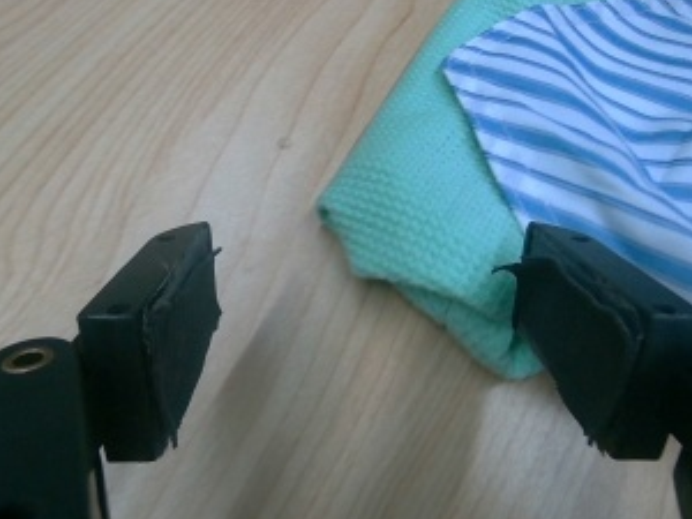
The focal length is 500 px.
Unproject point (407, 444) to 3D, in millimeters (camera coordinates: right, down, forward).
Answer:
(13, 40, 109)

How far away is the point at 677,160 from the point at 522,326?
62 mm

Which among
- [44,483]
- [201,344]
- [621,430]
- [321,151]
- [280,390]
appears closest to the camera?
[44,483]

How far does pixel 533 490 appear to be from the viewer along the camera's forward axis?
106 millimetres

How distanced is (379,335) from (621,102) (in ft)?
0.29

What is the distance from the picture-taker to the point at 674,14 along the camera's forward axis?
159mm

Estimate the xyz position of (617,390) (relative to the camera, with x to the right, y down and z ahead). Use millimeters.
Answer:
(38, 18, 70)

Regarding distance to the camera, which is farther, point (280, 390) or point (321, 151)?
point (321, 151)

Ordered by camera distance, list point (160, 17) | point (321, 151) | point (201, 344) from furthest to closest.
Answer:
point (160, 17) → point (321, 151) → point (201, 344)

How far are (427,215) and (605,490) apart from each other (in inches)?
2.76

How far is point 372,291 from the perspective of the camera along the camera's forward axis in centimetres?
12.5

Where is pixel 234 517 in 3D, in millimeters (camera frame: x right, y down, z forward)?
(-23, 53, 101)

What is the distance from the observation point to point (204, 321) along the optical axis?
0.09m

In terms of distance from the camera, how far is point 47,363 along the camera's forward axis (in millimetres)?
66

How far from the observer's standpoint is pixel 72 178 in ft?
0.45

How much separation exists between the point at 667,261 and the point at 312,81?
0.355ft

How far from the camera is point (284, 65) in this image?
15.9 centimetres

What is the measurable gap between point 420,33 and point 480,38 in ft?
0.14

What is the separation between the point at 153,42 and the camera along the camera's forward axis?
161 millimetres

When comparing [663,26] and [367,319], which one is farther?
[663,26]

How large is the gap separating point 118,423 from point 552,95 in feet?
0.38

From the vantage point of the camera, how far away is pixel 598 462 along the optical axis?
0.11 metres

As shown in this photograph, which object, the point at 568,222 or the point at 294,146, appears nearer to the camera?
the point at 568,222
